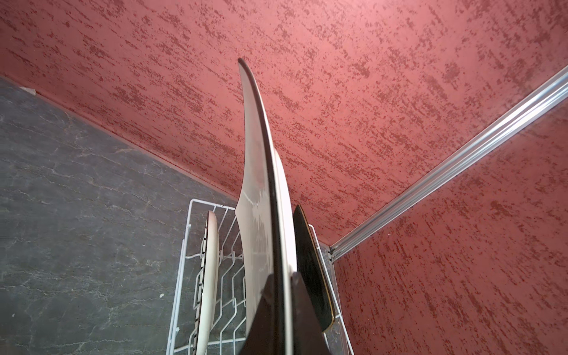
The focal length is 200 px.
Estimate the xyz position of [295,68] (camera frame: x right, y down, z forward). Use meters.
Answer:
(0.031, -0.206, 0.421)

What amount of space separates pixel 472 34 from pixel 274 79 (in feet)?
1.272

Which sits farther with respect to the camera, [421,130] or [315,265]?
[421,130]

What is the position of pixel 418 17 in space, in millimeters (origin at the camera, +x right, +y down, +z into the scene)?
(254, -267, 367)

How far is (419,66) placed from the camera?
413mm

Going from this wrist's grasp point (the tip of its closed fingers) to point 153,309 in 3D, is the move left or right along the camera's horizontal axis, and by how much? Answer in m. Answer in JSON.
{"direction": "left", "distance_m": 0.217}

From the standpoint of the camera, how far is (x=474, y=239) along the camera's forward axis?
0.441m

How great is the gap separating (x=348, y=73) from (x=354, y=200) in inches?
14.22

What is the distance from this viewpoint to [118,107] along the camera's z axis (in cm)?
49.4

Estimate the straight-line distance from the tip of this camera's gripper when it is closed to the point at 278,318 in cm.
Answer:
2.9

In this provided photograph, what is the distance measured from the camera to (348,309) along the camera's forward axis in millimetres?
621

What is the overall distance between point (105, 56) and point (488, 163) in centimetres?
90.9

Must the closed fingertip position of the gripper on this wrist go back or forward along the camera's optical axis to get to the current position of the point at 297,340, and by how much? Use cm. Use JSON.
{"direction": "back", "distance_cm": 3.6}

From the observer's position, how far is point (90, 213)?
378mm

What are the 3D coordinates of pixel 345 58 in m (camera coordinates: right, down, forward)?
(0.134, -0.219, 0.408)

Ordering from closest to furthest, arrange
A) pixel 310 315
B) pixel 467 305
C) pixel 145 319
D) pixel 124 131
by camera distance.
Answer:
pixel 310 315
pixel 145 319
pixel 467 305
pixel 124 131

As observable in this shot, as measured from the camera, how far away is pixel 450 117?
1.558ft

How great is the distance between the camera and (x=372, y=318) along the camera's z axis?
1.808 feet

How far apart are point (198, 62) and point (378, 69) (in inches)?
14.95

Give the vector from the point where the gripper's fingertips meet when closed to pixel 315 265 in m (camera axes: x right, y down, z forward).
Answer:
(0.060, 0.098, 0.247)

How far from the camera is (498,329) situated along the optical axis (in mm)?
355

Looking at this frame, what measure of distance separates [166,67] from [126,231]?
33.1 cm

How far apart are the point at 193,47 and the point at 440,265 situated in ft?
2.352

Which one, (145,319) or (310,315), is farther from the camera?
(145,319)

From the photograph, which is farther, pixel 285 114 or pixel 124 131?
pixel 124 131

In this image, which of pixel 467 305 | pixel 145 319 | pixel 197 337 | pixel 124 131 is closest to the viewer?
pixel 197 337

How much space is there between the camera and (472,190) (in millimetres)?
486
